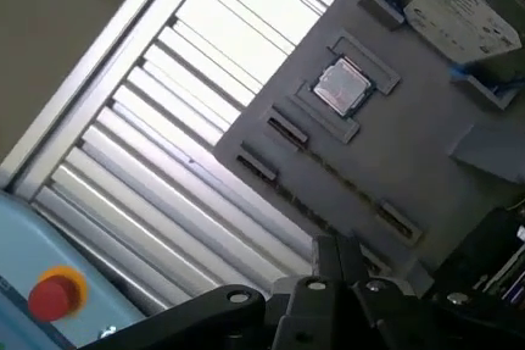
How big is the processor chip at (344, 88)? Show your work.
Physical span ≈ 3.5 cm
Edges: (324, 71), (360, 102)
Span in the image = √((360 - 324)² + (102 - 71)²) = 48 px
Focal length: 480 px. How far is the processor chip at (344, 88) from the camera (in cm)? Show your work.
Depth = focal length × physical span / span in the image = 480 × 3.5 / 48 = 35.0 cm
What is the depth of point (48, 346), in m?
0.352
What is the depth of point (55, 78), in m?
1.158
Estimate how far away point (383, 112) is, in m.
0.368
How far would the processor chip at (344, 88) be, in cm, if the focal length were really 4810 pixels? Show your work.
Depth = focal length × physical span / span in the image = 4810 × 3.5 / 48 = 350.7 cm
